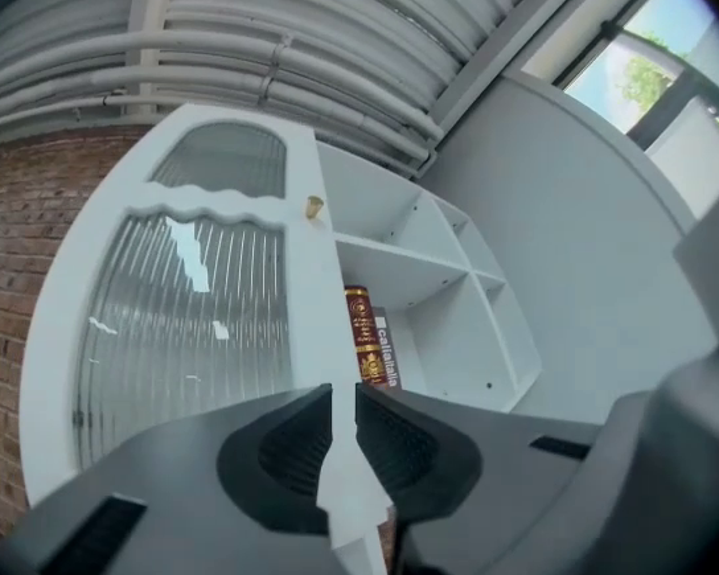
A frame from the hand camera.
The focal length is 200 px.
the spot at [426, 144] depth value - 1095 mm
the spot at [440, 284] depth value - 510 mm
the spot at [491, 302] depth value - 667 mm
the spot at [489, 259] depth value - 692 mm
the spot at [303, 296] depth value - 181 mm
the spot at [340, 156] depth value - 451 mm
